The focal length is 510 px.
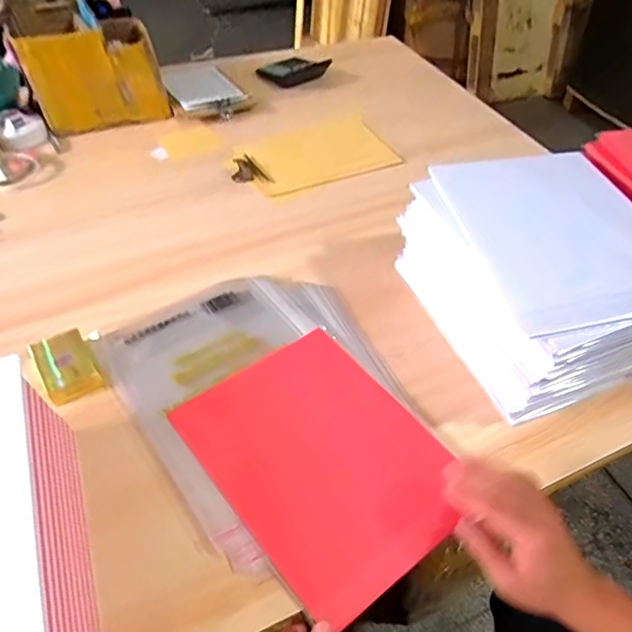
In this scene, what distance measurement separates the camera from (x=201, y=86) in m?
1.173

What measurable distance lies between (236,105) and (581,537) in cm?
126.3

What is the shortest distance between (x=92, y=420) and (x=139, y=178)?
1.638ft

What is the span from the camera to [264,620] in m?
0.420

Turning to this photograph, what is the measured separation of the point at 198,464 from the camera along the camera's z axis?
52.4 centimetres

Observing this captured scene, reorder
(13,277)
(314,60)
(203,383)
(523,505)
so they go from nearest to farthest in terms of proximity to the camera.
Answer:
(523,505), (203,383), (13,277), (314,60)

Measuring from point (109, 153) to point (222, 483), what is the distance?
70.9 cm

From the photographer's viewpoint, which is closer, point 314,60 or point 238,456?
point 238,456

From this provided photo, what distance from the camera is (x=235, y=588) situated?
1.453ft

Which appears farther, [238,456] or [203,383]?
[203,383]

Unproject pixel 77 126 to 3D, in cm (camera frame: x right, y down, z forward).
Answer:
(-41.5, -32.6, 102.7)

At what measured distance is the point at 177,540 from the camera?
0.474 meters

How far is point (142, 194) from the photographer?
917mm

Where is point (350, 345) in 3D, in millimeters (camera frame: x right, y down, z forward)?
(44, 39, 635)

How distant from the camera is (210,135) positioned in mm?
1015

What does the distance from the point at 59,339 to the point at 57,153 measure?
0.478 m

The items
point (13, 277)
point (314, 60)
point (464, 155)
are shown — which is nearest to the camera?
point (13, 277)

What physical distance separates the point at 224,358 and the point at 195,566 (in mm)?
248

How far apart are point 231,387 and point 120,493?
0.149 metres

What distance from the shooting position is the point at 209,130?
102.8 cm

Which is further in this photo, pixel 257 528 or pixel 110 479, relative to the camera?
pixel 110 479

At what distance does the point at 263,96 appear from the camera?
3.752 ft

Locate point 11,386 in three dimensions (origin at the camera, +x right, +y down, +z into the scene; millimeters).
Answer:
(-267, 67, 487)
